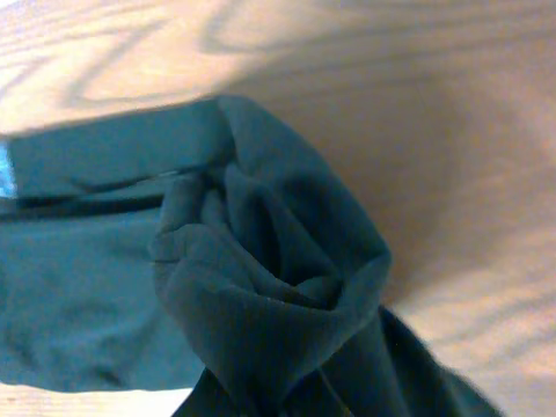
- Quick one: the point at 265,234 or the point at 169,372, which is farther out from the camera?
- The point at 169,372, by depth.
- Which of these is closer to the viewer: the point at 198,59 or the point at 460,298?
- The point at 460,298 is in front.
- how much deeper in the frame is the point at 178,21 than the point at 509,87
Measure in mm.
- Approximately 57 mm.
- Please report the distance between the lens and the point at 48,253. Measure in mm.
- Roughly 311 mm from the viewpoint.
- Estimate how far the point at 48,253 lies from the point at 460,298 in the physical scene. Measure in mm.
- Around 319 mm.
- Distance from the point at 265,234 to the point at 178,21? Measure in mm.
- I get 189 mm.
